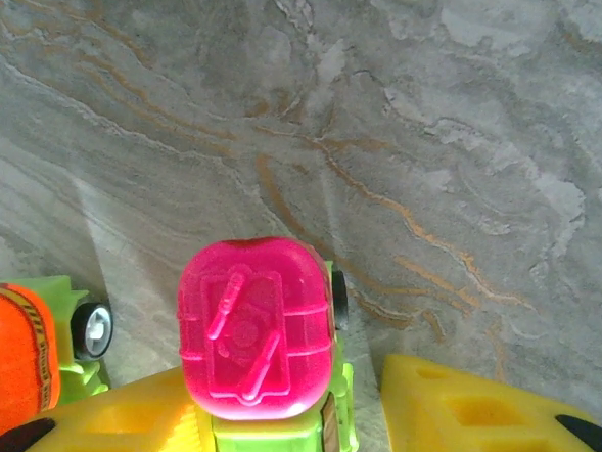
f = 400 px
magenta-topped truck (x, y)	(258,336)
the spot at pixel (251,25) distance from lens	91 mm
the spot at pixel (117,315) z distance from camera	98 mm
